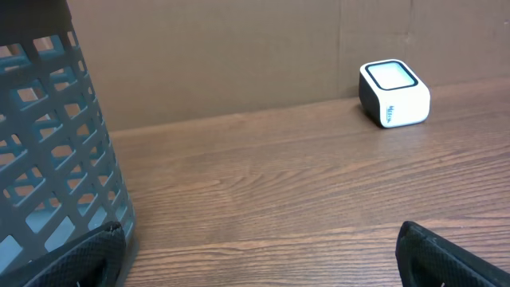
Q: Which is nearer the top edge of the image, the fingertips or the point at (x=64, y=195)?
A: the point at (x=64, y=195)
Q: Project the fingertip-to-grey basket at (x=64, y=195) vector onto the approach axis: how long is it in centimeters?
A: 8.1 centimetres
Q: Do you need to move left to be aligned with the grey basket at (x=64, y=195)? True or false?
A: true
